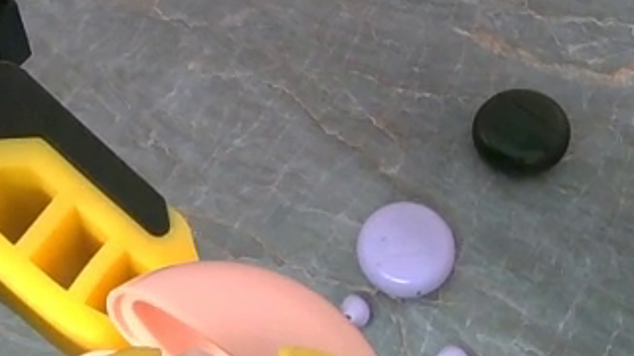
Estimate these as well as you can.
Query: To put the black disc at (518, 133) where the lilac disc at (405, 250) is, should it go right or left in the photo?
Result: left
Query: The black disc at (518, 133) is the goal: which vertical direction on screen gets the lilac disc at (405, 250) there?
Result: up
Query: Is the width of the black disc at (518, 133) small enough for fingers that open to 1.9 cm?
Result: nope
